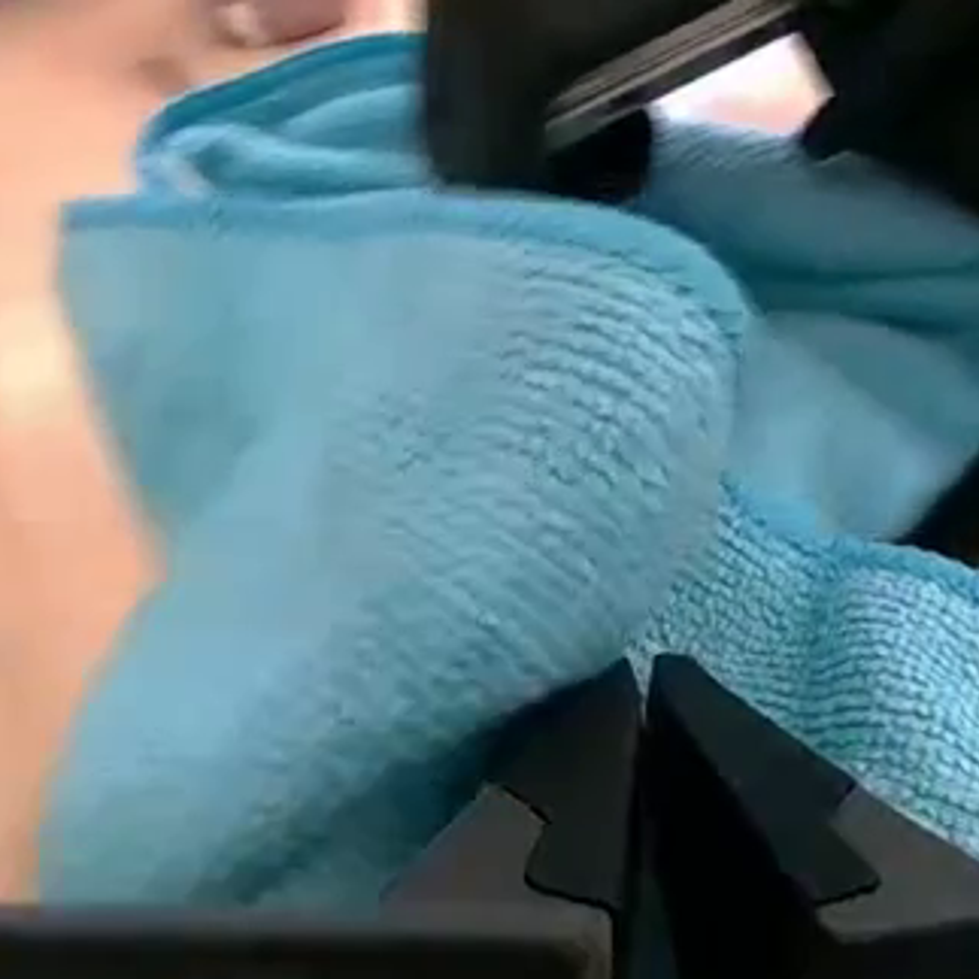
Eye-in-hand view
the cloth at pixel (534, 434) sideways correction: 1.4 cm left
